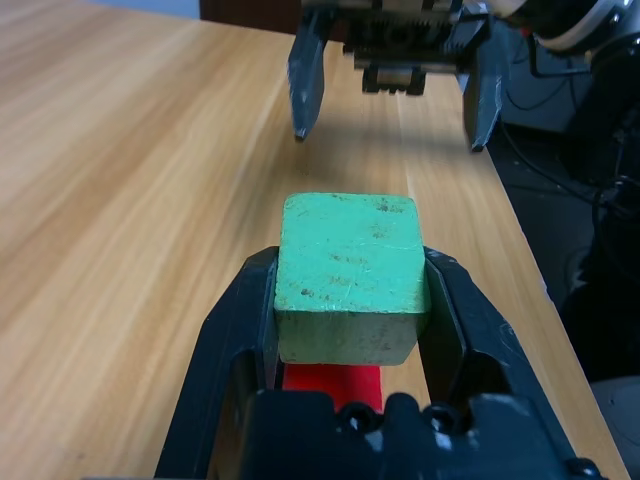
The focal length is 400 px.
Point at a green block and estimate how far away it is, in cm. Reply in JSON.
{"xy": [354, 302], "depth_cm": 10.2}
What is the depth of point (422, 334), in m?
0.110
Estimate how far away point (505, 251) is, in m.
0.293
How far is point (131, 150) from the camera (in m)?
0.333
